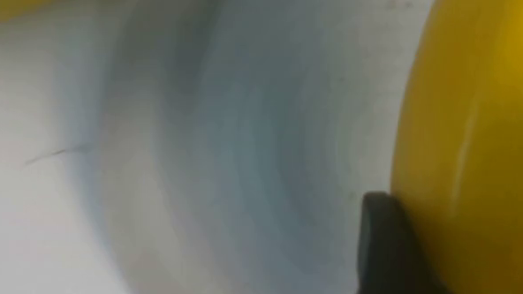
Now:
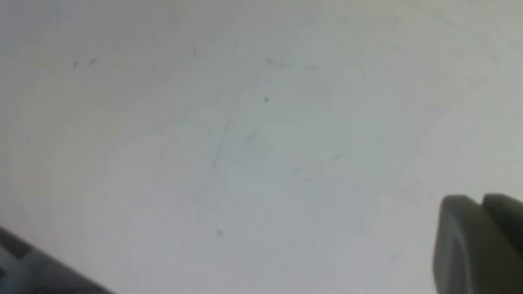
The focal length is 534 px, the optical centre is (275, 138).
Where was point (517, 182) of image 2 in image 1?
out of view
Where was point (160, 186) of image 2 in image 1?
out of view
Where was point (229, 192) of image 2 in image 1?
out of view
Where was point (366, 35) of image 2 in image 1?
out of view
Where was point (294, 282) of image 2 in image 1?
out of view
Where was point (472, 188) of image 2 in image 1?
out of view
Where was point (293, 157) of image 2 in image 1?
out of view
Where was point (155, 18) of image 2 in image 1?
out of view
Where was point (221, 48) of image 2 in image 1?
out of view
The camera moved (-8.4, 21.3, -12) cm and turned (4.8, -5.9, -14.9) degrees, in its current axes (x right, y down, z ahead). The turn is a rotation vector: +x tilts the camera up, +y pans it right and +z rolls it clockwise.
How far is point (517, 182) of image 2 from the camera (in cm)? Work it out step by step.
Match in image 1: out of view, so can't triangulate
Depth by eye ≈ 31.7 cm
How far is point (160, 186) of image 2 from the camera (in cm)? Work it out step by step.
Match in image 1: out of view, so can't triangulate
Depth by eye ≈ 34.4 cm
